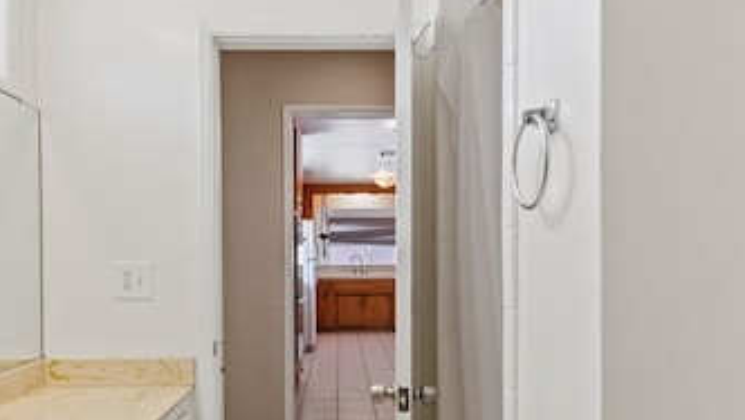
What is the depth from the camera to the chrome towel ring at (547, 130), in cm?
85.4
